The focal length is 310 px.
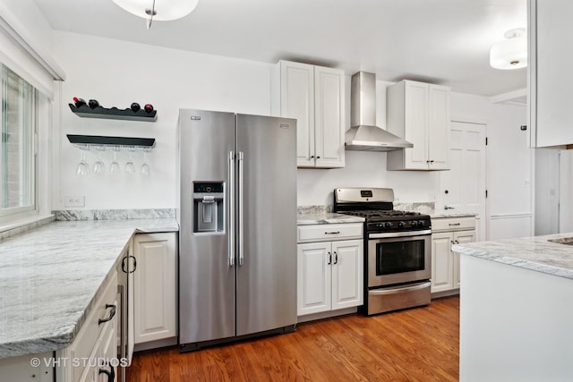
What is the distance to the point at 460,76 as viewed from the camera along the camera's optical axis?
3.60 metres

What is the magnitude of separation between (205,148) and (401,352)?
82.4 inches

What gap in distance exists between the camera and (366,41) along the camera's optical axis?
2773mm

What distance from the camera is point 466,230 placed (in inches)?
138

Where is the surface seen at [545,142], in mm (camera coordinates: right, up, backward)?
(1120, 209, -1357)

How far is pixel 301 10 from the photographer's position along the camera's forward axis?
2266mm

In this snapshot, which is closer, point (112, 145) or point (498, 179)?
point (112, 145)

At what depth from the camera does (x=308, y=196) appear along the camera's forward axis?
11.2ft

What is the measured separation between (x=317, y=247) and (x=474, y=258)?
4.86ft

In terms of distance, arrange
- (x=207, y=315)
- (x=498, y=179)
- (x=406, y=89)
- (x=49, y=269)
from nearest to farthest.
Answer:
(x=49, y=269)
(x=207, y=315)
(x=406, y=89)
(x=498, y=179)

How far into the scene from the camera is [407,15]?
92.0 inches

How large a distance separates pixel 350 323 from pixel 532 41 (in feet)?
7.91

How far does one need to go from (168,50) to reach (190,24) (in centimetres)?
52

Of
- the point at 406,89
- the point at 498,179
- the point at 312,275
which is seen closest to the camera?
the point at 312,275

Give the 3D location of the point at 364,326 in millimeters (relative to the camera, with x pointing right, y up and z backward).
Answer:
(692, -1195, -2775)

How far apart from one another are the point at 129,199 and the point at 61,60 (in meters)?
1.25

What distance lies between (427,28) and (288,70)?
1.23 m

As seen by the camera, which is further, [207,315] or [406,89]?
[406,89]

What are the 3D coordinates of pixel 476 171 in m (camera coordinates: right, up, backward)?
(2.57, 0.27, -4.25)

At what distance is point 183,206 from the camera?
2262 millimetres

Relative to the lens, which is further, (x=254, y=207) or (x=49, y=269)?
(x=254, y=207)

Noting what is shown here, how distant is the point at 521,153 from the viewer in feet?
15.1

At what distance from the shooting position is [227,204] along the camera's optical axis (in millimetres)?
2369
